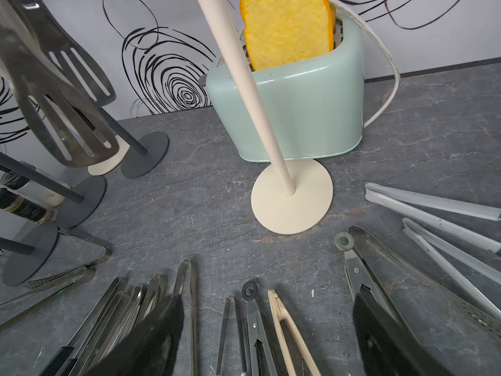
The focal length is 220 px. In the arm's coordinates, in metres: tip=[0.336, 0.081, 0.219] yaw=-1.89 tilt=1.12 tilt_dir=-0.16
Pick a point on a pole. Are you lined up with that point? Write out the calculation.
Pole: at (218, 17)
Where the gripper would land if lowered straight down: (322, 335)
Offset right in the picture ≈ -0.023 m
Offset up in the picture ≈ 0.172 m
Picture right, in the arm's axes = (cos(yaw), sin(yaw)) = (cos(-1.89), sin(-1.89)) = (-0.314, -0.949)
Picture up, in the arm's axes = (-sin(yaw), cos(yaw)) = (0.949, -0.314)
Move = offset right × picture right + offset up × picture up = -0.023 × (-0.314, -0.949) + 0.172 × (0.949, -0.314) = (0.170, -0.032) m
Goal = tip + move = (0.336, 0.081) + (0.170, -0.032) = (0.506, 0.049) m
Distance to move = √(0.170² + (-0.032)²) = 0.173 m
Lined up (within 0.02 m)? 0.173 ≥ 0.02, so no
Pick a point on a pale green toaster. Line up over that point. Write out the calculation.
Pale green toaster: at (311, 91)
Where the gripper would land if lowered straight down: (322, 335)
Offset right in the picture ≈ 0.035 m, after correcting for the viewing angle (in raw pixels, the point is left of the landing spot)
Offset up in the picture ≈ 0.233 m
Picture right, in the arm's axes = (cos(yaw), sin(yaw)) = (cos(-1.89), sin(-1.89)) = (-0.314, -0.949)
Picture up, in the arm's axes = (-sin(yaw), cos(yaw)) = (0.949, -0.314)
Move = offset right × picture right + offset up × picture up = 0.035 × (-0.314, -0.949) + 0.233 × (0.949, -0.314) = (0.210, -0.106) m
Goal = tip + move = (0.336, 0.081) + (0.210, -0.106) = (0.546, -0.025) m
Distance to move = √(0.210² + (-0.106)²) = 0.235 m
Already lined up (within 0.02 m)? 0.235 ≥ 0.02, so no
